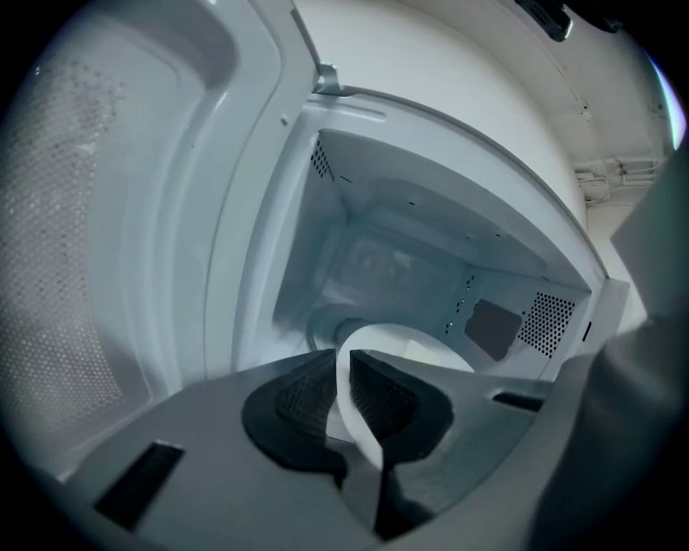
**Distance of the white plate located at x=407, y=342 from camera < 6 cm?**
no

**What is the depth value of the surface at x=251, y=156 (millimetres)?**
51

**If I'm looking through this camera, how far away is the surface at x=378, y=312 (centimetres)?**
34.4

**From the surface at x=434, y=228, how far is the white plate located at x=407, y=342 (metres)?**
0.190

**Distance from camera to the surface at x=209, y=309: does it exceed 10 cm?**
no

